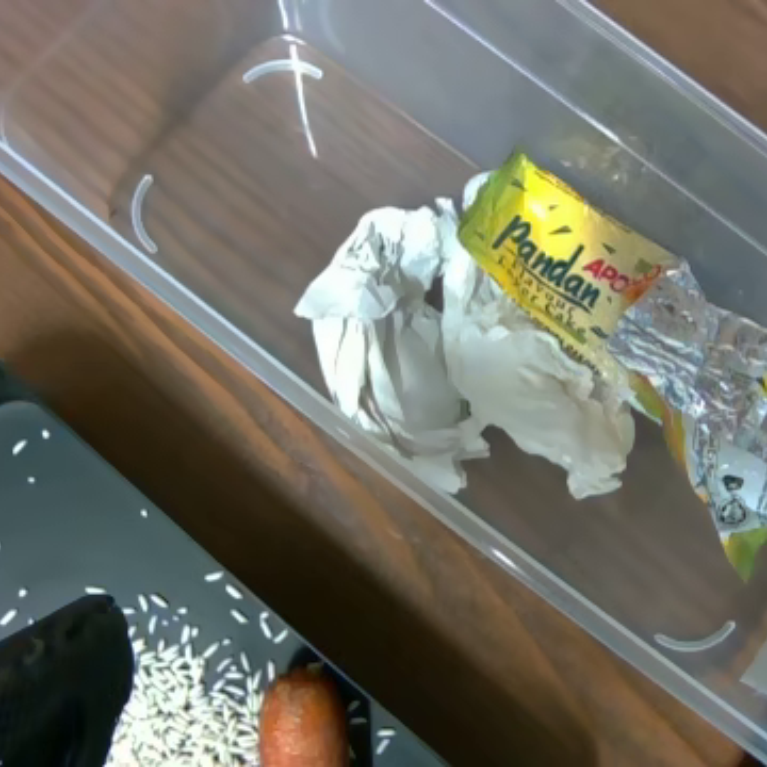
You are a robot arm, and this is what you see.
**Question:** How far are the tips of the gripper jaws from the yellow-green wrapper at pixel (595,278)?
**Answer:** 16.7 centimetres

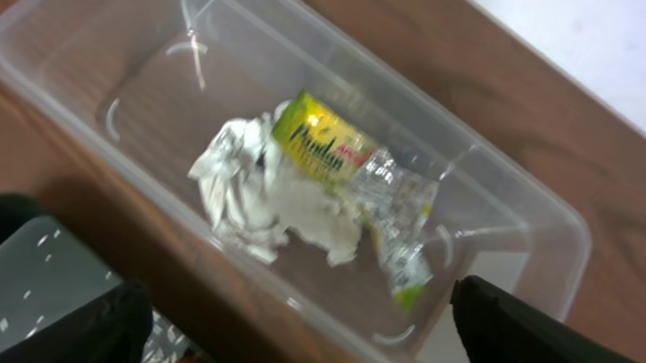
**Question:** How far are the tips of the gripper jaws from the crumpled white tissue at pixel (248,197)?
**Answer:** 15.6 centimetres

